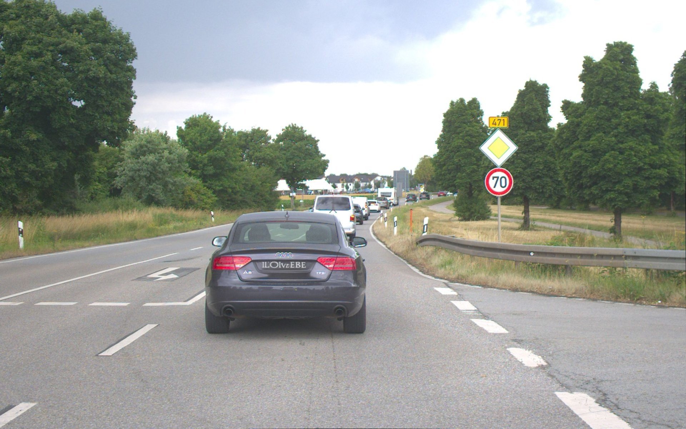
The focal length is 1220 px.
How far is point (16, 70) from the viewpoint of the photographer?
4974 cm

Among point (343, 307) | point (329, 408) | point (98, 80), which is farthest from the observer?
point (98, 80)

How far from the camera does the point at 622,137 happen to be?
62.5 metres

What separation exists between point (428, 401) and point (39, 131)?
42.4m

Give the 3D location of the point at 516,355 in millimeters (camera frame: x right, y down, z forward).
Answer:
(1747, 1433, 12178)

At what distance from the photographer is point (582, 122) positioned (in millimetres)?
64081

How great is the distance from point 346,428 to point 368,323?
5.22 metres

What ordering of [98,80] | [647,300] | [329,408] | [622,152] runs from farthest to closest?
[622,152] > [98,80] > [647,300] > [329,408]

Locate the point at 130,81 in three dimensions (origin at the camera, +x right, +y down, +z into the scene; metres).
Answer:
(-8.93, -5.44, 52.07)

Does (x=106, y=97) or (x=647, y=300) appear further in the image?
(x=106, y=97)

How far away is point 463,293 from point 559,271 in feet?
6.94

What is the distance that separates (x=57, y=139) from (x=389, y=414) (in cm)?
4357

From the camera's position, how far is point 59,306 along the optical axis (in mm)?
17649

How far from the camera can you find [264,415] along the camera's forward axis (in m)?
8.69

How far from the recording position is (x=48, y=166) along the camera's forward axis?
49.9m

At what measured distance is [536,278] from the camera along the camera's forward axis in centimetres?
2122

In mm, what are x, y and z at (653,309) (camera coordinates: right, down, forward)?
(4424, 1393, 17321)

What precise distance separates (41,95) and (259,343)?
37.6m

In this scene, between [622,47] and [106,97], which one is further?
[622,47]

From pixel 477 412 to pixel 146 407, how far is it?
2435 mm

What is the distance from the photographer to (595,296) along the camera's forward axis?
19.2 metres

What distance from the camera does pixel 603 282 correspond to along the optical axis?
19.3 m

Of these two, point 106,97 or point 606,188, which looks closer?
point 106,97
